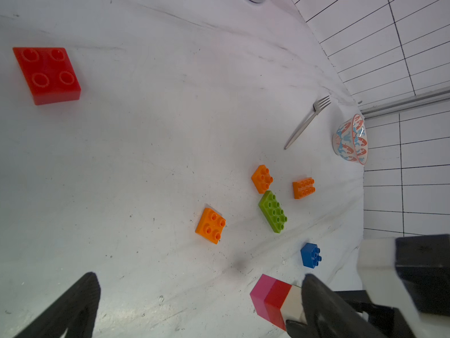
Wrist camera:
After going 5.2 cm forward, am I still short of the orange brick at pixel (210,226)?
=> yes
How far must I translate sideways so my jaws align with the blue brick at pixel (311,257), in centimetres?
=> right 20.9 cm
Sideways distance, fingertips to the orange brick at pixel (210,226), in centimetres?
=> right 1.1 cm
How far must you still advance to be level with the blue brick at pixel (311,257), in centimetres?
=> 19.9 cm
